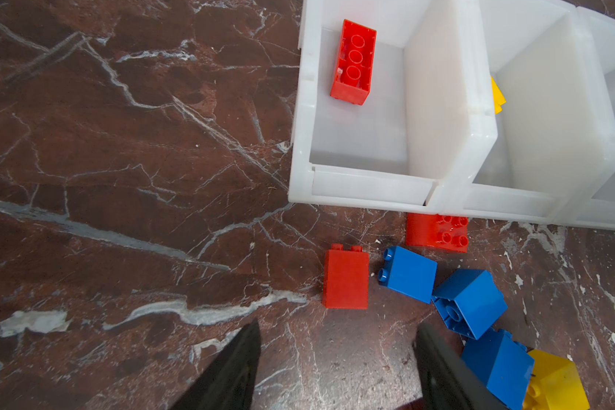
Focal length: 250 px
**Question:** Tell me how wide the red lego near (345, 279) is. Use centimeters. Number only.
**Answer:** 3.4

**Question:** Could you estimate how far the red lego near (345, 279) is from the camera? Use centimeters. Number only.
**Answer:** 18.4

